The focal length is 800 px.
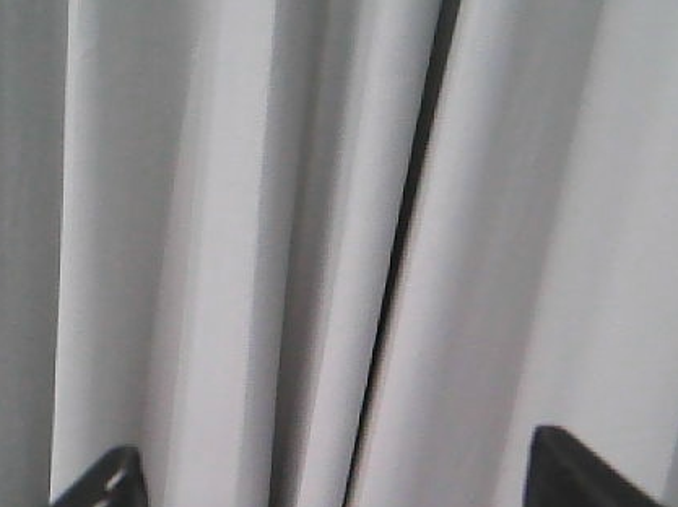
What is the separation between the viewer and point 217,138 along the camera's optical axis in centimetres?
58.4

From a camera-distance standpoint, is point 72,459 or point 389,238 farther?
point 72,459

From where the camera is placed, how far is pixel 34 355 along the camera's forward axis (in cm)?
66.7

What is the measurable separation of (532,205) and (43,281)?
0.392m

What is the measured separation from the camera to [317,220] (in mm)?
612

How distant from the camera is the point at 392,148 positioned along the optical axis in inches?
22.41

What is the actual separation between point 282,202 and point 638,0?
0.931 feet

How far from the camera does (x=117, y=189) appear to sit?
604mm

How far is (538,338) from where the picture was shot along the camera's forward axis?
2.081ft

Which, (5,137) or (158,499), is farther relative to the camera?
(158,499)

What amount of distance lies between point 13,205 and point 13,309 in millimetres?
86

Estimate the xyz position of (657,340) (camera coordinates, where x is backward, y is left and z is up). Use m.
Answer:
(-0.589, -0.233, -0.064)

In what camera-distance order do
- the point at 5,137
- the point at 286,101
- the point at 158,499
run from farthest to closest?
the point at 158,499 → the point at 5,137 → the point at 286,101

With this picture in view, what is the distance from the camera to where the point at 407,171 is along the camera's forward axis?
0.592 metres

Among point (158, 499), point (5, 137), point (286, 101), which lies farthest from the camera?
point (158, 499)

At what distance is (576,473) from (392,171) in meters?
0.486

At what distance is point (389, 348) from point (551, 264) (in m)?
0.142

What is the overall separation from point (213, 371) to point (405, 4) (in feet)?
0.996

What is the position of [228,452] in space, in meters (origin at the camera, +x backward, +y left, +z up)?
(-0.621, 0.086, -0.156)

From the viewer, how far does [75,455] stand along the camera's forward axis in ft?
2.108

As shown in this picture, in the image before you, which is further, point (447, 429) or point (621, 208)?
point (447, 429)

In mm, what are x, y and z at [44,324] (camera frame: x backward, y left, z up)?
(-661, 244, -59)

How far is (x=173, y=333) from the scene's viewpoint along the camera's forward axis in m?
0.644
